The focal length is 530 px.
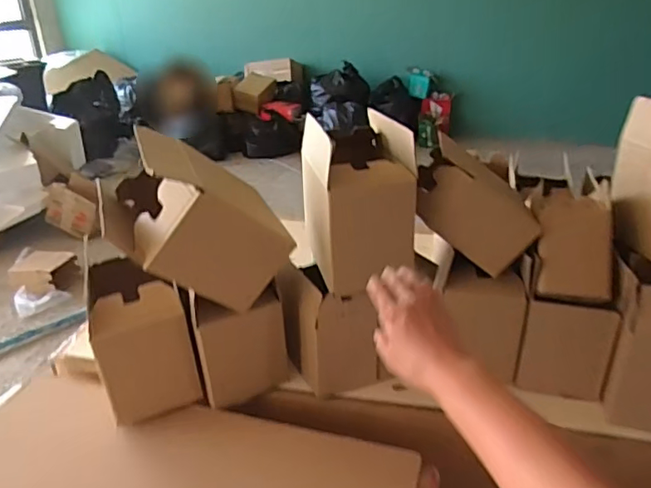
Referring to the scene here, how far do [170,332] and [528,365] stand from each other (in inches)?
21.81

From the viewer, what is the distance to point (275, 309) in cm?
81.0

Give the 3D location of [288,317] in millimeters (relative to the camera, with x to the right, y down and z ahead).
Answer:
(-62, 125, 904)

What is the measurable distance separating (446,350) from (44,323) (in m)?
2.347

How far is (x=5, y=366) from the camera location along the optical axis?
2097 mm

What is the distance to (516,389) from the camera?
2.792 feet

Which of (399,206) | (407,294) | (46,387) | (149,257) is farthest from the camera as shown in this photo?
(46,387)

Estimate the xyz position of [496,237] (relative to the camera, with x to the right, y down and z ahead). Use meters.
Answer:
(0.256, -0.009, 0.791)

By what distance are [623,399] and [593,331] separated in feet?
0.408

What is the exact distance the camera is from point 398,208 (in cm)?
75.6

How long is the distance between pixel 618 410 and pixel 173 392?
68.7 cm

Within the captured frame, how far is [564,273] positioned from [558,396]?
20.2cm

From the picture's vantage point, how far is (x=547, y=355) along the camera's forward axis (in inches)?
32.51

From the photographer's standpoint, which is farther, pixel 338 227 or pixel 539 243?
pixel 539 243

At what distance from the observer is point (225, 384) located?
2.681ft

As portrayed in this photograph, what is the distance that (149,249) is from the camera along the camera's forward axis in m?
0.685

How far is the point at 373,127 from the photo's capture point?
902 millimetres

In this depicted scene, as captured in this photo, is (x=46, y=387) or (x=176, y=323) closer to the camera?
(x=176, y=323)

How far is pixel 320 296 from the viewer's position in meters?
0.781

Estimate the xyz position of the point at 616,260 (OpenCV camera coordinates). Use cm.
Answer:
(44.1, 2.4, 79.3)

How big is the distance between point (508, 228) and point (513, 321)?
0.503 ft

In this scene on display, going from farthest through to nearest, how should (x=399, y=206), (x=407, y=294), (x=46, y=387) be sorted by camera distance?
(x=46, y=387) → (x=399, y=206) → (x=407, y=294)
